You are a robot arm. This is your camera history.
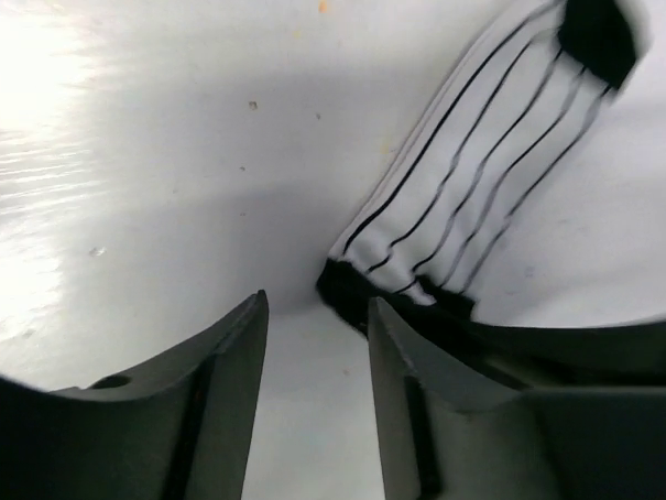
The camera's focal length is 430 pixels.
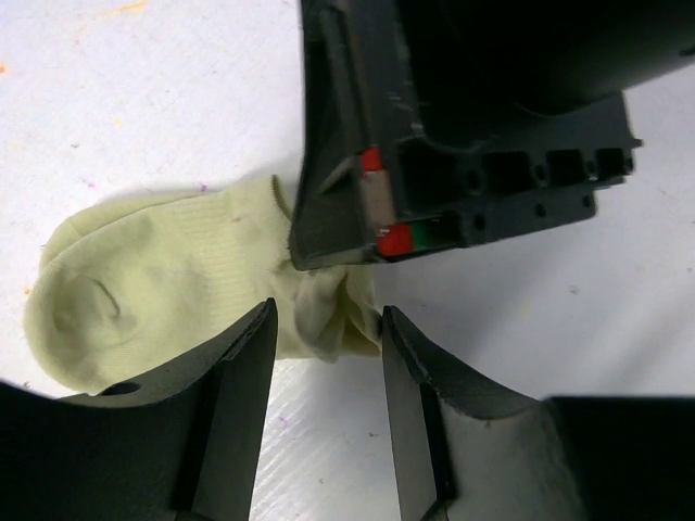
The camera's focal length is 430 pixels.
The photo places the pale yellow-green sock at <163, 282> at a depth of 17.9 cm.
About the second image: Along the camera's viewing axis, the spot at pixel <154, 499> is 6.3 cm out.
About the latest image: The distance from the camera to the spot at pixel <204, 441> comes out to 7.7 cm.
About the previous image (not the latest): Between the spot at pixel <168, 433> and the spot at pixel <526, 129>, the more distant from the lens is the spot at pixel <526, 129>.
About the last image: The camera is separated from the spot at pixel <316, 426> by 18.0 cm.
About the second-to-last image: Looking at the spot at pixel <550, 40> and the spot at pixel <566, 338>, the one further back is the spot at pixel <550, 40>.
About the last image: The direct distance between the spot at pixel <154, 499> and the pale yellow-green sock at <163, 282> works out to 12.8 cm.
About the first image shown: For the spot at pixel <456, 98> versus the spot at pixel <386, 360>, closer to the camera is the spot at pixel <386, 360>.
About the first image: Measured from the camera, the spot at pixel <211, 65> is 14.5 cm away.
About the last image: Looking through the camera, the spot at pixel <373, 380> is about 17.9 cm away.
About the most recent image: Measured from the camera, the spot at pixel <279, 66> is 19.0 cm away.
